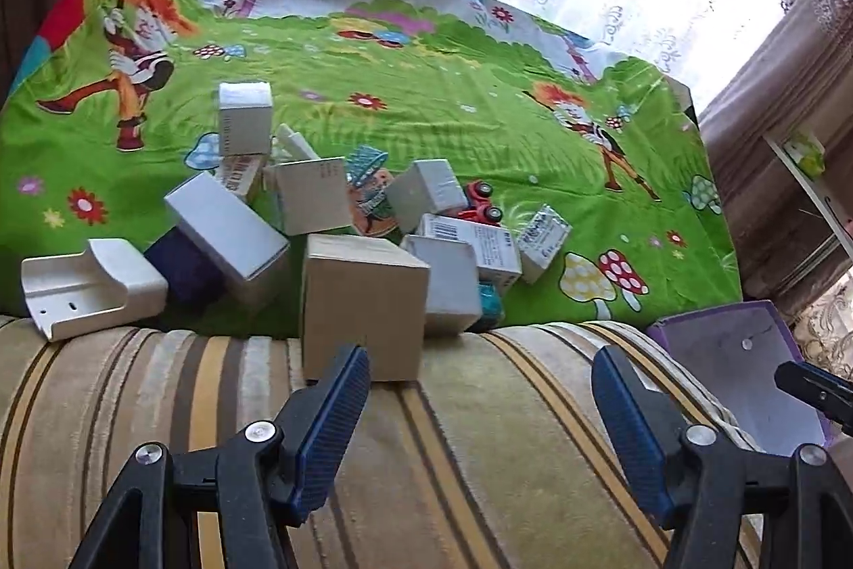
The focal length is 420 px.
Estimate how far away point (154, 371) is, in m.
0.128
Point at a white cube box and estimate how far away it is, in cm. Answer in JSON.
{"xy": [427, 189], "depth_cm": 27.9}
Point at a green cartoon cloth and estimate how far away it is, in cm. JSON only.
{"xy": [397, 60], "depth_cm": 49.4}
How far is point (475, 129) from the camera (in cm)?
45.1
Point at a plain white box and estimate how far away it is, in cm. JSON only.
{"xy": [243, 103], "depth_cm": 24.6}
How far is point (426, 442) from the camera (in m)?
0.145
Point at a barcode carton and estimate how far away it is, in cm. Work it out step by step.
Pixel: (494, 249)
Endpoints: (440, 215), (520, 273)
Size in the image = √((520 - 440)² + (273 - 215)²) = 99 px
Physical size ≈ 6.7 cm
Distance = focal length · physical size / size in the image = 420 · 6.7 / 99 = 28.4 cm
